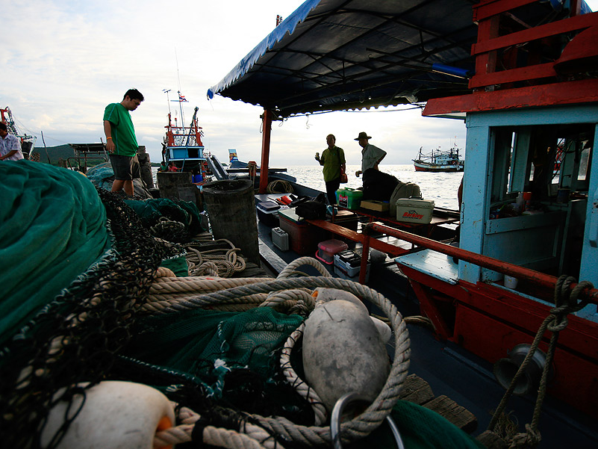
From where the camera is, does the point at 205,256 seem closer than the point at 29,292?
No

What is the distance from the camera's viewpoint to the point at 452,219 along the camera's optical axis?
18.8 ft

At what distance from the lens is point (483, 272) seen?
320cm

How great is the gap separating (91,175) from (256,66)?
17.0ft

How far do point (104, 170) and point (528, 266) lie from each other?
30.5ft

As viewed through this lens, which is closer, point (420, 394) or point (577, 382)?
point (420, 394)

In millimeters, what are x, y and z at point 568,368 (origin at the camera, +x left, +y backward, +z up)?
(-2298, -2470, -1228)

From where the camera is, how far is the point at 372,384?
37.3 inches

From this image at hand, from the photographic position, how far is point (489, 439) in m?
1.34

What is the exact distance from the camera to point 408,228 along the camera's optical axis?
584cm

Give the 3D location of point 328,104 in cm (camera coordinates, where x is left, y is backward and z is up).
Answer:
(-95, -958, 383)

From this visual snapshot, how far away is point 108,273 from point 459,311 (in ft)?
11.2

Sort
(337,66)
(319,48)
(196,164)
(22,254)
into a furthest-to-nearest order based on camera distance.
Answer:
1. (196,164)
2. (337,66)
3. (319,48)
4. (22,254)

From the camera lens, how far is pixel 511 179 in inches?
147

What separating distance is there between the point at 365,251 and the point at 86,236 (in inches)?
127

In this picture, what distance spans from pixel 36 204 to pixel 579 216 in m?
5.29

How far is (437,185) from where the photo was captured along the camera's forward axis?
102 ft

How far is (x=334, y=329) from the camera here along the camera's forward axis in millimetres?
1039

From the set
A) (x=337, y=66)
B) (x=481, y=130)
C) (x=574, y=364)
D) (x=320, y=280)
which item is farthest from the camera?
(x=337, y=66)

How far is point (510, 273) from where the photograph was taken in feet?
6.75

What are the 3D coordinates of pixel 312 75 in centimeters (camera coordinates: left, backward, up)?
(-36, -767, 379)

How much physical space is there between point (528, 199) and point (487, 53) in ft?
8.73

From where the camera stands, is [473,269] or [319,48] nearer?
[473,269]
